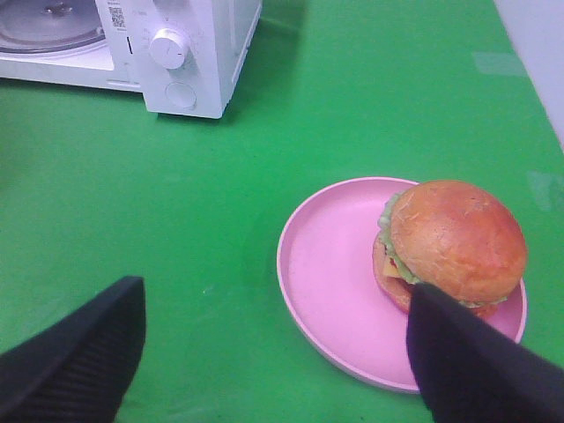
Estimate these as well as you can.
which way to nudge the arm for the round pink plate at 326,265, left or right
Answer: Right, I think.
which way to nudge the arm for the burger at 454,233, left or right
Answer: Right, I think.
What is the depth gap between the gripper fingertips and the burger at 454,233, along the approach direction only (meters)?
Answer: 0.177 m more.
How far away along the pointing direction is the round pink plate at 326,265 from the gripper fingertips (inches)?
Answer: Estimated 9.9 in.
